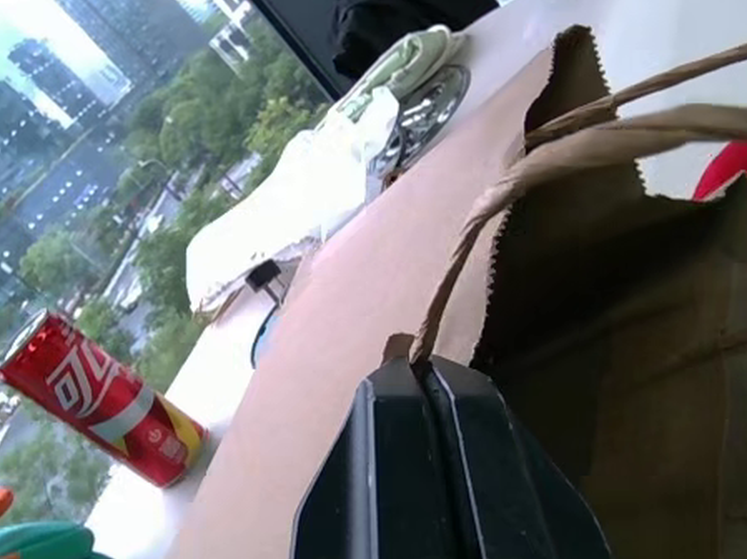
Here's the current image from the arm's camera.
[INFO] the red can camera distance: 43.7 cm
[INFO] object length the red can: 14.7 cm
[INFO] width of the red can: 5.4 cm
